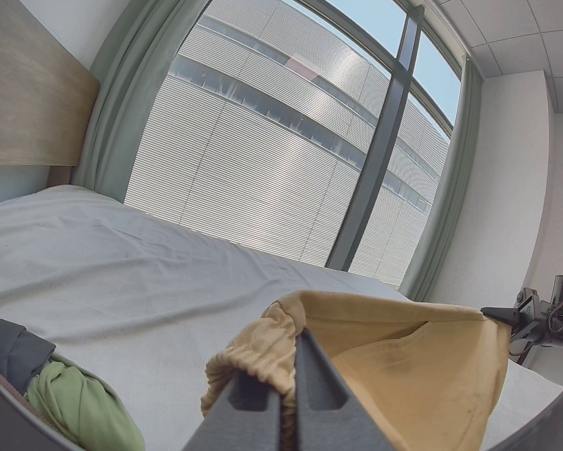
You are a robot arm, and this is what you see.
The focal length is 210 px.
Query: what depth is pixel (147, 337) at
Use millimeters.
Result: around 271 millimeters
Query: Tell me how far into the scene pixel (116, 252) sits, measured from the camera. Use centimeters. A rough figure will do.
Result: around 44 centimeters
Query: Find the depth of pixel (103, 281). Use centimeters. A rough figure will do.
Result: around 32 centimeters
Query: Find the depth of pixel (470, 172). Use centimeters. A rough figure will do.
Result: around 164 centimeters
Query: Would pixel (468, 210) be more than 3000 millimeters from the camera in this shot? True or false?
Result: false
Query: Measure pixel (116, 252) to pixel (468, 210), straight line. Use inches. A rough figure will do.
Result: around 97 inches
